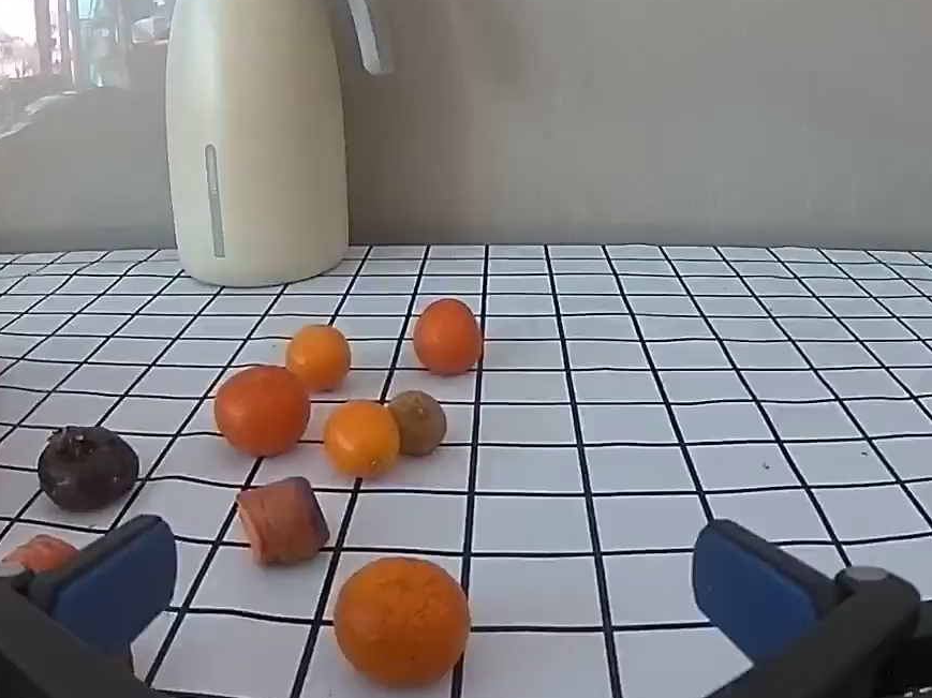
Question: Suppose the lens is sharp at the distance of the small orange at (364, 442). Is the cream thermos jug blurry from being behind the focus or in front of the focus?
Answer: Behind the focus.

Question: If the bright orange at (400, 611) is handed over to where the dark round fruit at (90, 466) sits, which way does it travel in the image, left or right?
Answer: Left.

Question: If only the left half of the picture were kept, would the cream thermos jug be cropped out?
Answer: No.

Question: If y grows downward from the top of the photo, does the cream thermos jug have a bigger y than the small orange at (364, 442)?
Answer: No.

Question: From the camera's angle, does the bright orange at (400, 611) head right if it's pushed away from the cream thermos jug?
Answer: Yes.

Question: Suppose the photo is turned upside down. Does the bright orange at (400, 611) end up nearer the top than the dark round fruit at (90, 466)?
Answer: Yes.

